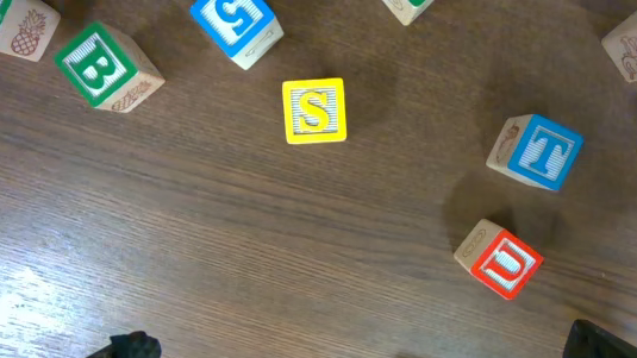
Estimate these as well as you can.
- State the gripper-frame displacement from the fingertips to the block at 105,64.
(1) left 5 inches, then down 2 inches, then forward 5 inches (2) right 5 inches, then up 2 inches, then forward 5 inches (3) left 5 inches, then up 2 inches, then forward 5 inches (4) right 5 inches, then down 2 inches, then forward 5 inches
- 3
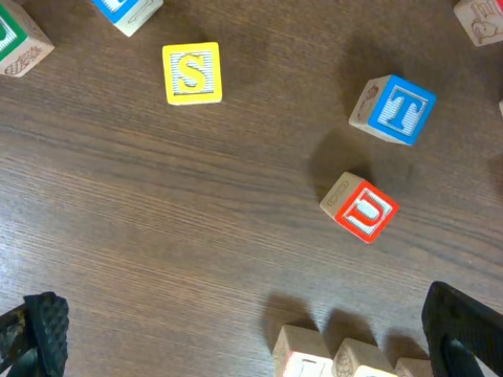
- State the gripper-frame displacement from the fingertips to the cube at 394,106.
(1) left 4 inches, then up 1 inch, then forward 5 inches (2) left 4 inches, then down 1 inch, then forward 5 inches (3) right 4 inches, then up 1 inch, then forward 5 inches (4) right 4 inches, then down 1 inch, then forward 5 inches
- 3
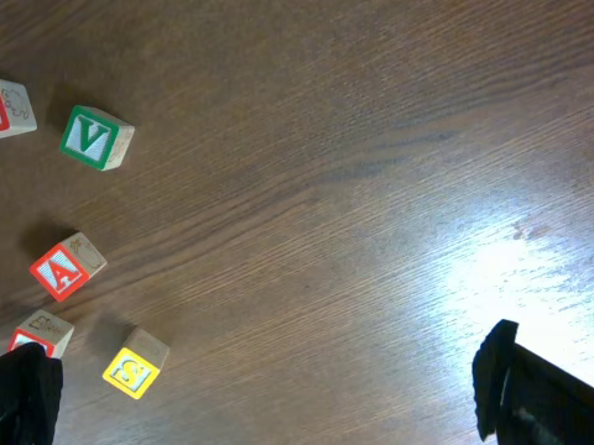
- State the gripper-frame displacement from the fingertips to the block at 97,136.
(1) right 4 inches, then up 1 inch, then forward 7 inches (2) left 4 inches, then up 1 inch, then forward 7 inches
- 2
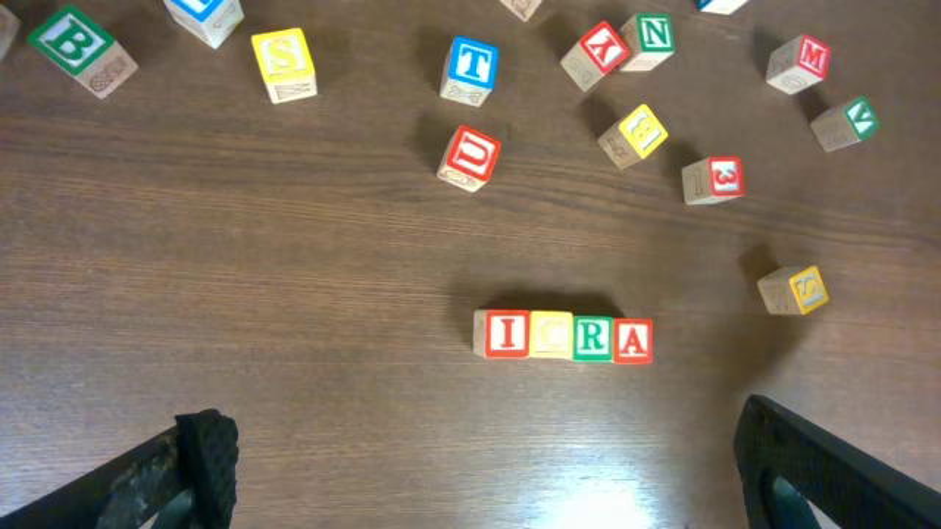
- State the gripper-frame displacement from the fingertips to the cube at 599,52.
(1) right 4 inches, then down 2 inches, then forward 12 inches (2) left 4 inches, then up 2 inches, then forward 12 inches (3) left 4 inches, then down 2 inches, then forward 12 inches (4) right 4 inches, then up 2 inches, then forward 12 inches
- 4
